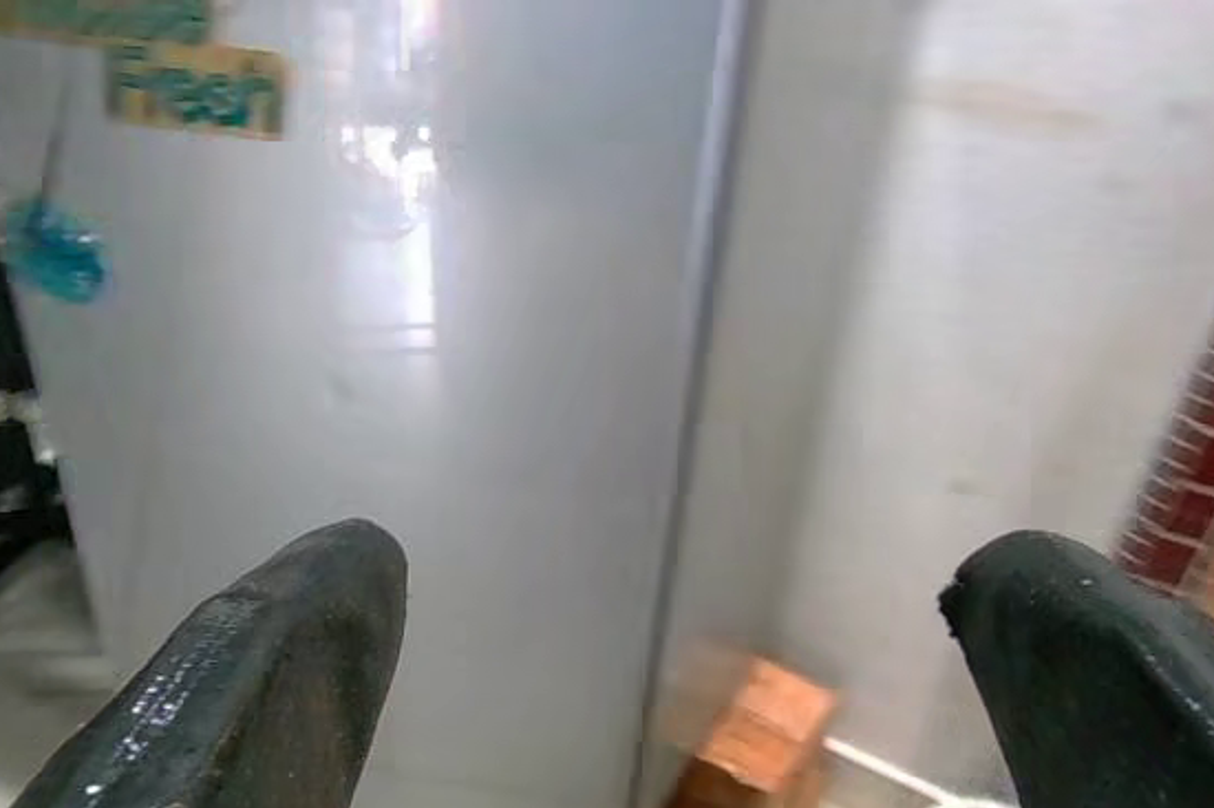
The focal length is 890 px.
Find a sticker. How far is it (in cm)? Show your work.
Location: (221, 89)
Opposite edges: (191, 132), (200, 46)
Span in pixels = sqrt((200 - 191)**2 + (132 - 46)**2) = 86 px
Real span ~ 4.2 cm
Depth = focal length * real span / span in pixels = 890 * 4.2 / 86 = 43.5 cm
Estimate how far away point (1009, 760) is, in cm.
9.0
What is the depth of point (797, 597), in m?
1.027
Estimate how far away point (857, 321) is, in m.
0.879
